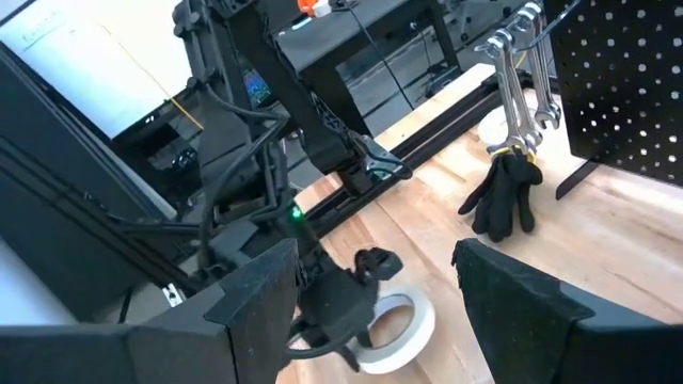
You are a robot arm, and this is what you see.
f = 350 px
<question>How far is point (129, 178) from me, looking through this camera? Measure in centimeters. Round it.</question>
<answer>258 centimeters</answer>
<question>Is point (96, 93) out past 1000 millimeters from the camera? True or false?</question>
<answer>true</answer>
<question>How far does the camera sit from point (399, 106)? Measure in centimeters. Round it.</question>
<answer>261 centimeters</answer>
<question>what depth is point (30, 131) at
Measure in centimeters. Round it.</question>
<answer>205 centimeters</answer>
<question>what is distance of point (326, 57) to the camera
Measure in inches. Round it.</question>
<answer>34 inches</answer>
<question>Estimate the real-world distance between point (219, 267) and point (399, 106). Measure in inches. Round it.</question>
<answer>98 inches</answer>
